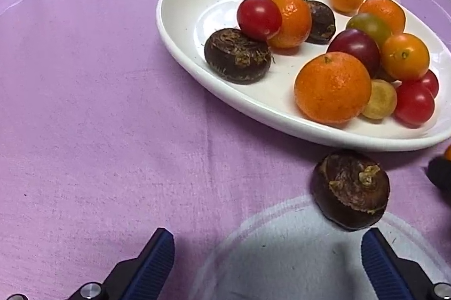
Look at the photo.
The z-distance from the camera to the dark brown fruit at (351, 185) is 13.5 cm.
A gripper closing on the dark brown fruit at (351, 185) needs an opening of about 4.1 cm.
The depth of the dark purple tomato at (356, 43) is 17.4 cm.
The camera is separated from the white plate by 21.5 cm.
